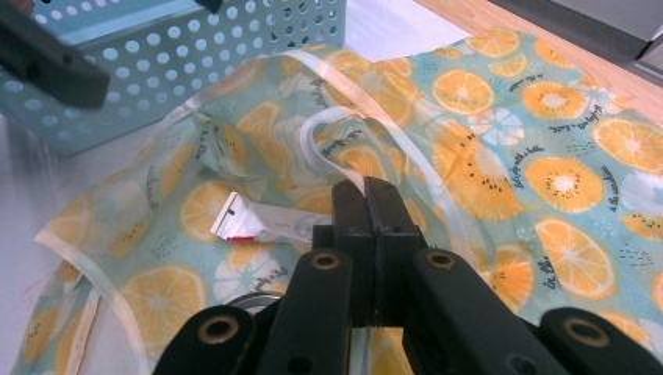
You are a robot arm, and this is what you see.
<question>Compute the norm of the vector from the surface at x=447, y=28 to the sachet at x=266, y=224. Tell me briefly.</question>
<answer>About 0.282 metres, straight-line.</answer>
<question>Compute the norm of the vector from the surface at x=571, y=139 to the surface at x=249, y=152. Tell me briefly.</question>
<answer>About 0.232 metres, straight-line.</answer>
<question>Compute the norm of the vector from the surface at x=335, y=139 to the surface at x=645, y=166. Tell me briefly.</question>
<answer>About 0.229 metres, straight-line.</answer>
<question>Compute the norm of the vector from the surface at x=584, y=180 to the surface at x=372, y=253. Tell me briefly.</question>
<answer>About 0.223 metres, straight-line.</answer>
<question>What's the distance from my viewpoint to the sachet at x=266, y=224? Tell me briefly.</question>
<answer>The depth is 0.213 metres.</answer>
